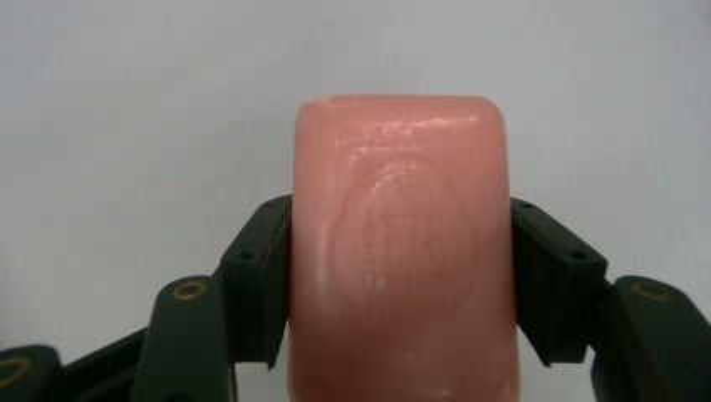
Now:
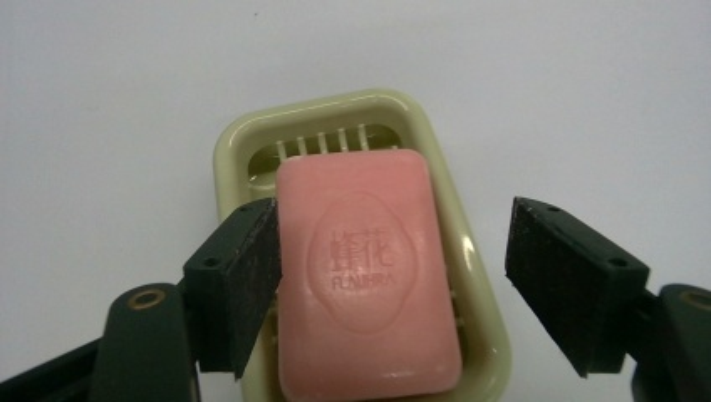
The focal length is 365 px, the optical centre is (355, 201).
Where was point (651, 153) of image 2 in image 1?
[176, 73]
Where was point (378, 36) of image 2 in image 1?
out of view
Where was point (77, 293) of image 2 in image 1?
out of view
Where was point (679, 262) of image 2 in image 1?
[204, 182]
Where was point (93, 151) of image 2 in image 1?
out of view
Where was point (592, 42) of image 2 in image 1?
out of view
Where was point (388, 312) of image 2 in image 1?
moved
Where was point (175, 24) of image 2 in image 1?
out of view
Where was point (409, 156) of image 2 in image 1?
moved
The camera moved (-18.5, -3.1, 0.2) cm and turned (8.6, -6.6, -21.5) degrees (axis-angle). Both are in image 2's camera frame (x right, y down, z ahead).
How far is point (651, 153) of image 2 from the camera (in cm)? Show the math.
Same point in image 1: (176, 73)
Lens distortion: small
Corrected for the turn = (176, 73) rotated by (-8.6, 6.6, 21.5) degrees = (276, 91)
Parallax in x = 276 - 651 = -375 px
Pixels from centre = 276 - 355 = -79 px
Depth = (focal length * move right - pixels from centre * move ahead) / parallax = (365 * (-18.5) - (-79) * 0.2) / (-375) = (-6752.5 - (-15.8)) / (-375) = -6736.7 / (-375) = 18.0 cm
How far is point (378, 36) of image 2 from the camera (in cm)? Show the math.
Same point in image 1: out of view, so can't triangulate
Estimated depth: about 20.0 cm
